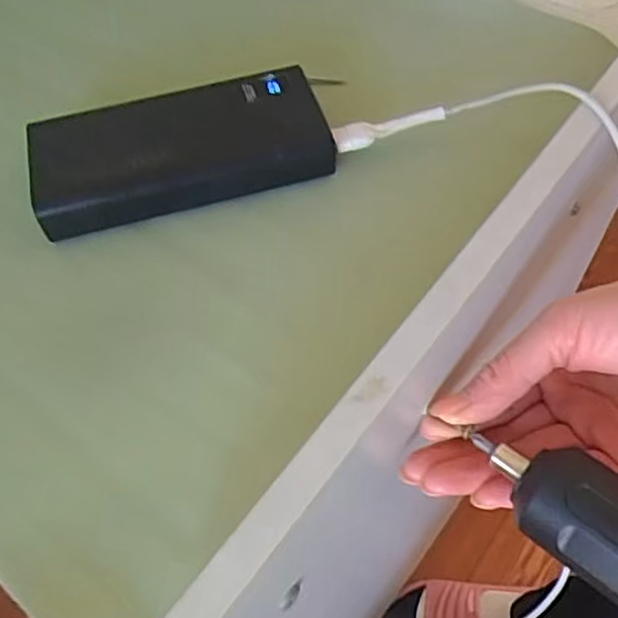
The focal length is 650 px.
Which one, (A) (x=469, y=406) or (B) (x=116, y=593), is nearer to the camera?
(B) (x=116, y=593)

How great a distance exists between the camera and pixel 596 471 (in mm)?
226

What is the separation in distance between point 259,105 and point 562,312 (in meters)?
0.177

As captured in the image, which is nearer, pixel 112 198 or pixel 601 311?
pixel 601 311

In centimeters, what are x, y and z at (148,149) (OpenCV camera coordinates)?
(-7.6, -7.5, 30.9)

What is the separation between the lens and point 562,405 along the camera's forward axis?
0.272m

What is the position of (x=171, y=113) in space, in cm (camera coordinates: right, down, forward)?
(-6.8, -9.8, 32.7)

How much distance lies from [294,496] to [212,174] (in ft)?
0.573

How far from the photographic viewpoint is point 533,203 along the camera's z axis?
244mm

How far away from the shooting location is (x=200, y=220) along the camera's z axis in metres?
0.313

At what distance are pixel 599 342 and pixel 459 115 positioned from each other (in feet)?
0.462

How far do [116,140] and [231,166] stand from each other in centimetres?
5.6

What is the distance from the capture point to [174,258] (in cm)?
30.8

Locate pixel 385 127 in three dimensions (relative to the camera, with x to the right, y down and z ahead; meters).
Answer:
(0.038, -0.090, 0.324)

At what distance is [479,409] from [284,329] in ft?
0.292

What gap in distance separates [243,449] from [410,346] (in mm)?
86

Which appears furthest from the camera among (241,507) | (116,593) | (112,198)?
(112,198)

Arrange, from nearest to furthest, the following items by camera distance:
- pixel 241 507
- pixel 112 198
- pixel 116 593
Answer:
pixel 116 593, pixel 241 507, pixel 112 198

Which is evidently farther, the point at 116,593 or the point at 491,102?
the point at 491,102

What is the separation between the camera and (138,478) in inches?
9.73

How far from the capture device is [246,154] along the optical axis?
1.014 ft

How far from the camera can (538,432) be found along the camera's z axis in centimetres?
26.9

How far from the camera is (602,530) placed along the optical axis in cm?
20.8
